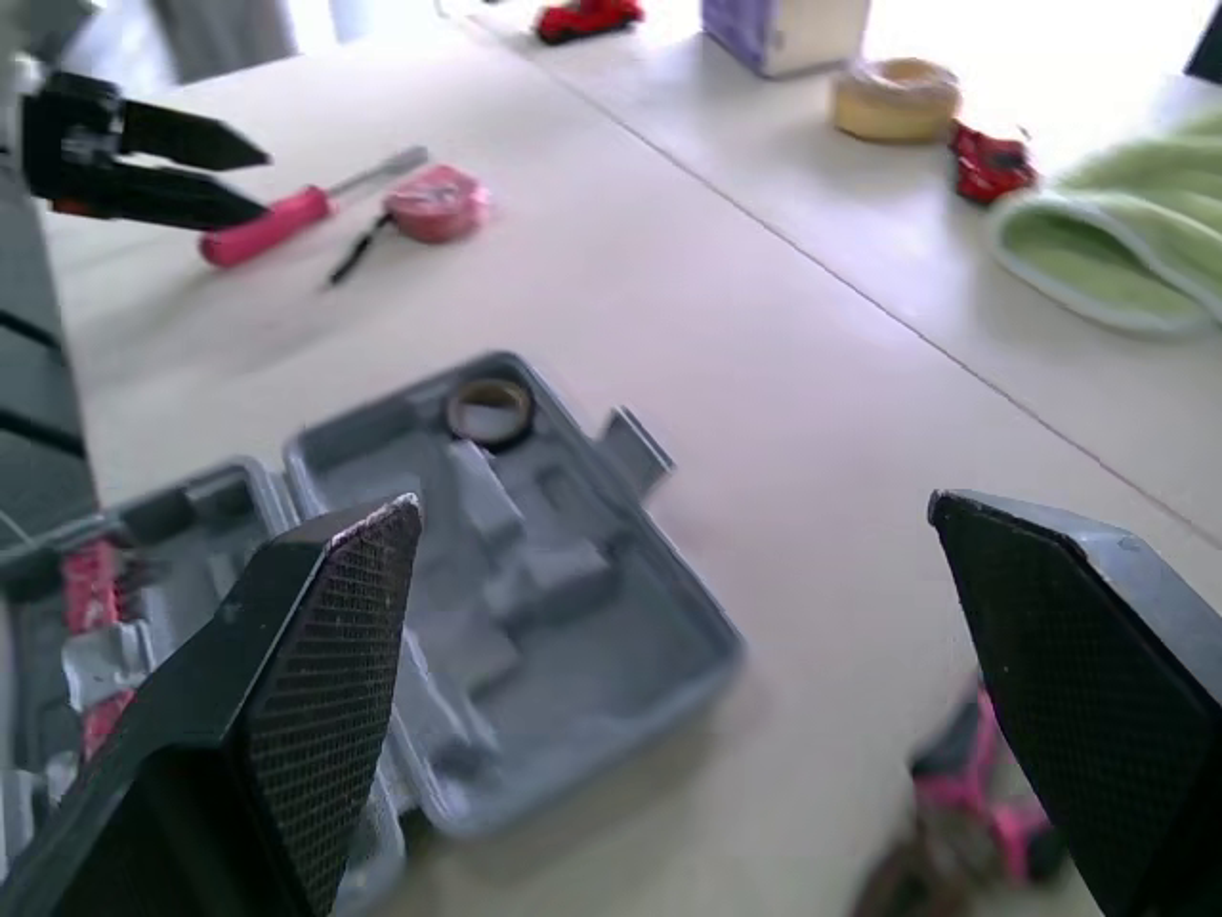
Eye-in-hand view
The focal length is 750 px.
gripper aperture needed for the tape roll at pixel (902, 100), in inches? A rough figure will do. ~3 inches
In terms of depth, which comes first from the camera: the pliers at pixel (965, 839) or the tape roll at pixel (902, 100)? The pliers
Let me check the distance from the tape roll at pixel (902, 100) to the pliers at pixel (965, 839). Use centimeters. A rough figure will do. ~46 centimeters
